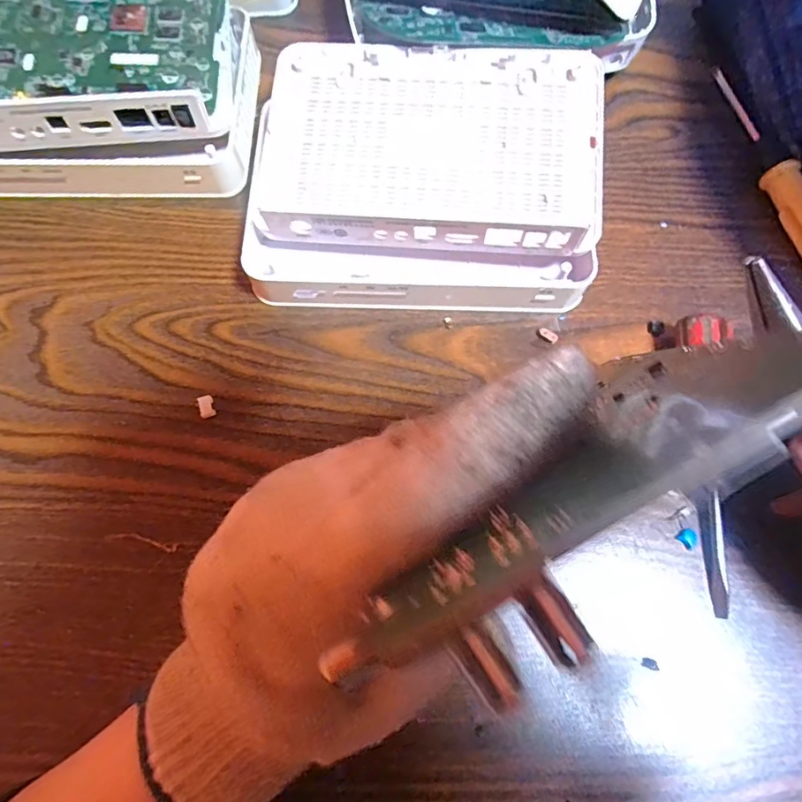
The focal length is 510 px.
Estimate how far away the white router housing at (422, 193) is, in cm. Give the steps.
Opposite edges: (251, 177), (602, 177)
Real span ~ 19.1 cm
Span in pixels = 602 - 251 = 351 px
Depth = focal length * real span / span in pixels = 510 * 19.1 / 351 = 27.8 cm
